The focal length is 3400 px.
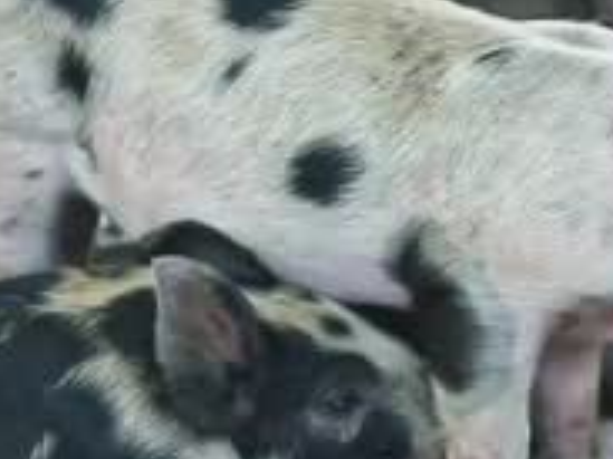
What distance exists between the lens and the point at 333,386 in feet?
13.5

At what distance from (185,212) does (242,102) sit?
0.16m

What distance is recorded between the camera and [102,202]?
4.28m

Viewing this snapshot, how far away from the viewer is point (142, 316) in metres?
4.09

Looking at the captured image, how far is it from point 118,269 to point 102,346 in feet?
0.48

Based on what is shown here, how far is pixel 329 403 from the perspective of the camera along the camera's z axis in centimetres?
411

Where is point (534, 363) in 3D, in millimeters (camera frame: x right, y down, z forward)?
(269, 158, 4011)

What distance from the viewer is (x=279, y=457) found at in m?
4.09

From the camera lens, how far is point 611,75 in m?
3.99

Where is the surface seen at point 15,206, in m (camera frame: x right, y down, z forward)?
(-0.37, -0.03, 4.33)

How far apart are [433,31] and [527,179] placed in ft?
0.93

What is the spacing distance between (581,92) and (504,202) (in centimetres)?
16

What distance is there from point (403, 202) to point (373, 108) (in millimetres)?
125

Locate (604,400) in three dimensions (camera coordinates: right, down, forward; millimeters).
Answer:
(379, 217, 4315)

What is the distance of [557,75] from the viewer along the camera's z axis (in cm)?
402

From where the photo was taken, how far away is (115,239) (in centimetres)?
456

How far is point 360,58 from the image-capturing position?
13.5 feet

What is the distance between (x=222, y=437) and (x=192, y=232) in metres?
0.26
